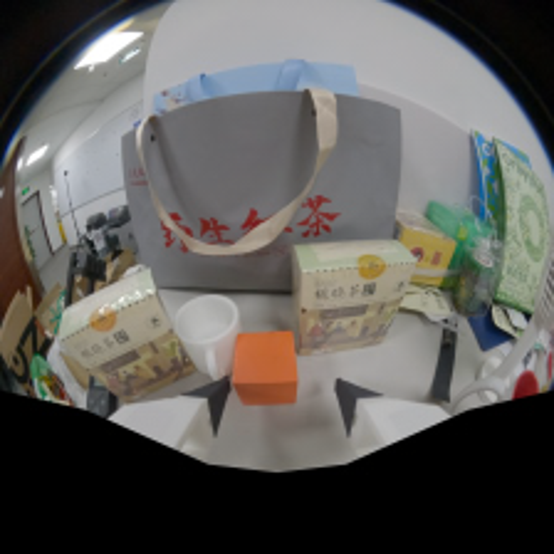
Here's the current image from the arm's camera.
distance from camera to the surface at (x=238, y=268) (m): 0.243
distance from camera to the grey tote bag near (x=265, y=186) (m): 0.166
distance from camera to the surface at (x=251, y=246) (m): 0.176
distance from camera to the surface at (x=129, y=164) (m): 0.184
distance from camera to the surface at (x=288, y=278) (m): 0.257
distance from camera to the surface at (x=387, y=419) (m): 0.066
